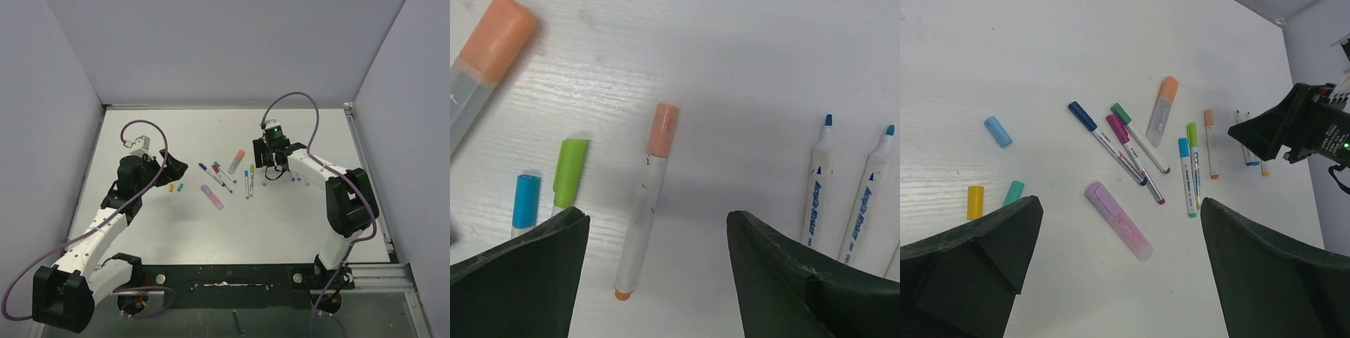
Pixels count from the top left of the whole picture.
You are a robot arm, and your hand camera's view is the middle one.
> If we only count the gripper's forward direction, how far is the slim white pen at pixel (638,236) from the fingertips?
Roughly 2.4 cm ahead of the tips.
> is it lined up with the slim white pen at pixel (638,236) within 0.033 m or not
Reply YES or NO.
NO.
